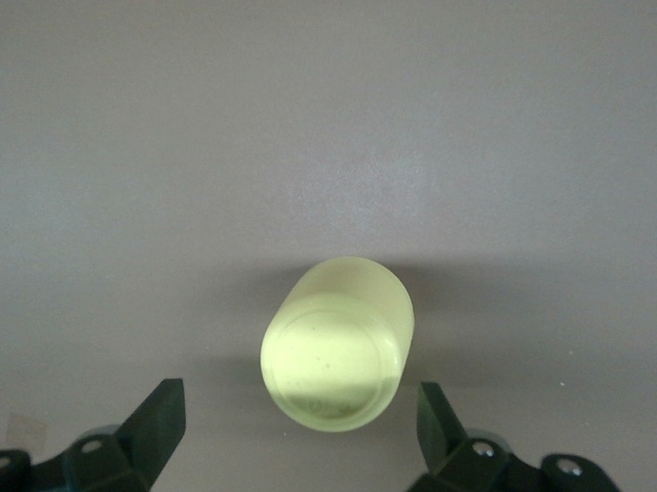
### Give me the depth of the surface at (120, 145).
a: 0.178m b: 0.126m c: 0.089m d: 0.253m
d: 0.253m

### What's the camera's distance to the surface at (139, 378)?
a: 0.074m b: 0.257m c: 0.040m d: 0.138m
b: 0.257m

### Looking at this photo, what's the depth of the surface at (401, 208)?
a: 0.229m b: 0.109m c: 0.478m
a: 0.229m

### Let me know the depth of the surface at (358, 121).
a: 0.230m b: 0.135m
a: 0.230m

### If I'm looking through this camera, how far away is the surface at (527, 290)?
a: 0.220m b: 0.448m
a: 0.220m

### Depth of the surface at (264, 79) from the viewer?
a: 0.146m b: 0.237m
b: 0.237m

